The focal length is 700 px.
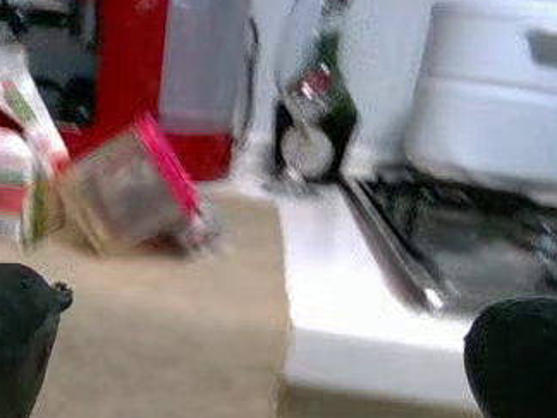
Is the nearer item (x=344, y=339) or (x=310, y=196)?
(x=344, y=339)

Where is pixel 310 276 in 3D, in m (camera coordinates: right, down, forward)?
(0.020, 0.044, 0.461)

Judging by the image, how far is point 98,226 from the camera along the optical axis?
16.28 inches

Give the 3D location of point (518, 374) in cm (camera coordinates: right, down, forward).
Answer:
(3.1, 2.2, 9.3)

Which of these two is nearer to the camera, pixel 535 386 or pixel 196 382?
pixel 535 386

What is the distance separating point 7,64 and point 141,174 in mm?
109

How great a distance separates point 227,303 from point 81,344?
82 millimetres

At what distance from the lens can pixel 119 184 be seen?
406 mm

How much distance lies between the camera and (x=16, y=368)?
8.2 centimetres

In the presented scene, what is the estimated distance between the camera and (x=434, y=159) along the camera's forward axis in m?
0.713

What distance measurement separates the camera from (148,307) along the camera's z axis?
1.199 feet

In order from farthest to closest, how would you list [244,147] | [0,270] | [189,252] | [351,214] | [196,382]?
[244,147]
[351,214]
[189,252]
[196,382]
[0,270]

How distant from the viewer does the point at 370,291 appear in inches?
17.70

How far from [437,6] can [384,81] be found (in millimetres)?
188

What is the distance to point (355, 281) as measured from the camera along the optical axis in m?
0.464

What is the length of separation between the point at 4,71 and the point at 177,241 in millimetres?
152

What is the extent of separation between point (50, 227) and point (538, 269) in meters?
0.333

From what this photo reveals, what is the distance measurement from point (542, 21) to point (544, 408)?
0.629 meters

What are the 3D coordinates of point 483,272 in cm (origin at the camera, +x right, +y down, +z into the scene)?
(13.6, 4.3, 47.8)

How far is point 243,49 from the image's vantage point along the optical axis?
0.742 m

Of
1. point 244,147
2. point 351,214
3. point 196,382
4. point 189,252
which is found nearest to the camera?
point 196,382

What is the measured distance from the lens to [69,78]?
878 millimetres

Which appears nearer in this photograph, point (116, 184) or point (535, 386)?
point (535, 386)
